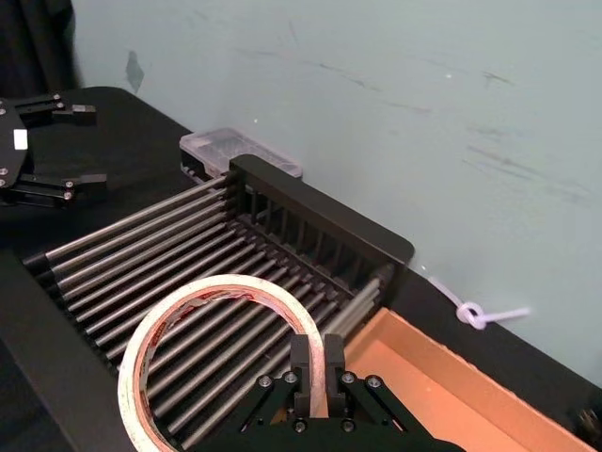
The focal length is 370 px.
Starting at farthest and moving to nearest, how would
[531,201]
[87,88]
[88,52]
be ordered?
[88,52] > [87,88] > [531,201]

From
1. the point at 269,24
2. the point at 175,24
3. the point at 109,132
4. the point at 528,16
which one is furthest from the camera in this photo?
the point at 109,132

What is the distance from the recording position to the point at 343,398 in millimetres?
150

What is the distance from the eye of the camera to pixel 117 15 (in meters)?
0.671

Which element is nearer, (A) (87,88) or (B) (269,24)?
(B) (269,24)

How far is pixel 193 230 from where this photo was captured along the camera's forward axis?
1.294 feet

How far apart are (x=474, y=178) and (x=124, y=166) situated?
45.5cm

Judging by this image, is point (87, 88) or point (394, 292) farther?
point (87, 88)

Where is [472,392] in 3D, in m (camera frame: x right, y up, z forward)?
(0.137, -0.130, 0.297)

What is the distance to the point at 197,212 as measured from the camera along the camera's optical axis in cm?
39.1

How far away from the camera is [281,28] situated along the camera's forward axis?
42.4 centimetres

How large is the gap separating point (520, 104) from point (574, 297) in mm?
171

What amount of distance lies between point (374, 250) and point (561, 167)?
158 millimetres

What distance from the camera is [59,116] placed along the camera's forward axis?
0.325 metres

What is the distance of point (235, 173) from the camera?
40.0cm

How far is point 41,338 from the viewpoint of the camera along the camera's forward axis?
214mm

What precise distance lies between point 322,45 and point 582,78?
242mm

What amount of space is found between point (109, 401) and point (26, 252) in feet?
0.887

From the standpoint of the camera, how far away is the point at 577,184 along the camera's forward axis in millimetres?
283

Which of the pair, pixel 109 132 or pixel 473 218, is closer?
pixel 473 218

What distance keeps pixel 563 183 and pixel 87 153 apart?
0.589 m

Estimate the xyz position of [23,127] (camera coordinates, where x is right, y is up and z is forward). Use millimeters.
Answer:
(-222, 82, 291)

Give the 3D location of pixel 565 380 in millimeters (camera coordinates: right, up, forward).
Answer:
(240, -137, 336)
